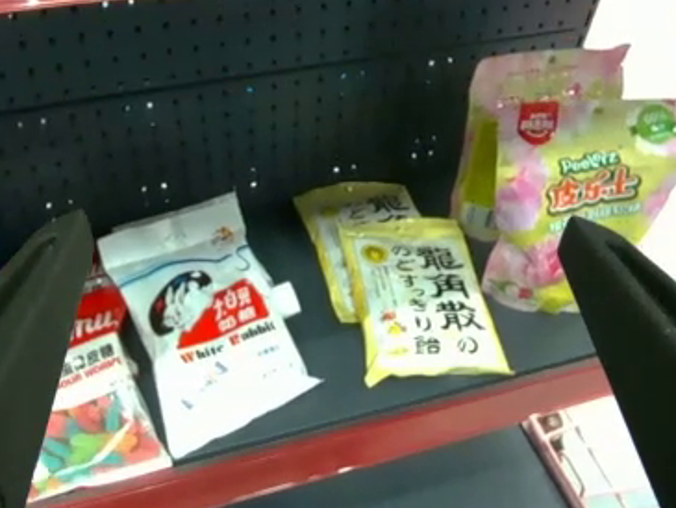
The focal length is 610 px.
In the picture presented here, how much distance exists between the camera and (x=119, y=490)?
1.503 feet

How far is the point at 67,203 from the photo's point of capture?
59.7cm

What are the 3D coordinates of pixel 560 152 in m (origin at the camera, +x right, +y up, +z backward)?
(0.187, 0.085, -0.532)

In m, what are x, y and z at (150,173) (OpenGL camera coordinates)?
(-0.194, 0.083, -0.616)

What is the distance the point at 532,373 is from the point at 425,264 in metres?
0.141

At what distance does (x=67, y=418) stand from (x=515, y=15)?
58.3 centimetres

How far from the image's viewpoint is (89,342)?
48.9cm

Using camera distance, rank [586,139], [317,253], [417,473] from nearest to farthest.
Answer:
[586,139], [317,253], [417,473]

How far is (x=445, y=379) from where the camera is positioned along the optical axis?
54.7 centimetres

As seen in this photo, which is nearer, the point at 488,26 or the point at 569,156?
the point at 569,156

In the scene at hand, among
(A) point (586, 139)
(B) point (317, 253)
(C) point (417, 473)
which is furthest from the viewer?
(C) point (417, 473)

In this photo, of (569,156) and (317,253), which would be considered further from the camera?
(317,253)

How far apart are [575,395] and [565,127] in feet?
0.821

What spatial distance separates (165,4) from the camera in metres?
0.516

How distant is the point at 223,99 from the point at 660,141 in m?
0.392

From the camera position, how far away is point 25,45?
495 millimetres

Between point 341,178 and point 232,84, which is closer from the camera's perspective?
point 232,84

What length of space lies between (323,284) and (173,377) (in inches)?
7.19

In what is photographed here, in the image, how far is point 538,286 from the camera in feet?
1.937

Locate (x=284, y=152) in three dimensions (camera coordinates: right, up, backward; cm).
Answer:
(-5.9, 10.9, -65.8)

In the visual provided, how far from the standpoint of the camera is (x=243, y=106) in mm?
607

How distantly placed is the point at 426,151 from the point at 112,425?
462 mm

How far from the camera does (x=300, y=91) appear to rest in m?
0.620
